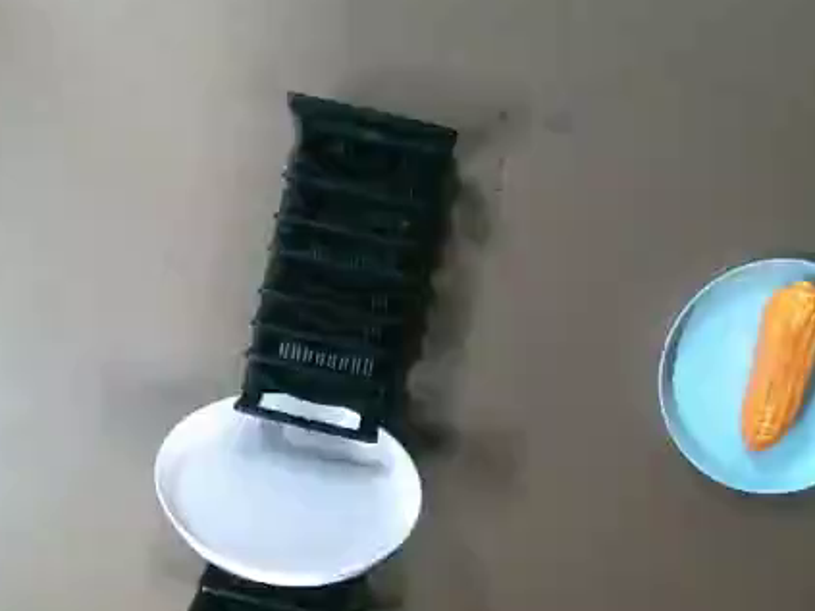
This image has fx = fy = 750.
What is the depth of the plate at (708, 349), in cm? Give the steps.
Real size: about 18.6 cm
Edges: (778, 259), (778, 492)
Apparent size = 492 - 259 = 233 px
Distance = focal length * real size / apparent size = 750 * 18.6 / 233 = 59.9 cm
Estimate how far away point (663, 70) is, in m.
0.570
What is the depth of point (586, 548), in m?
0.617
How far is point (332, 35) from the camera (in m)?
0.572
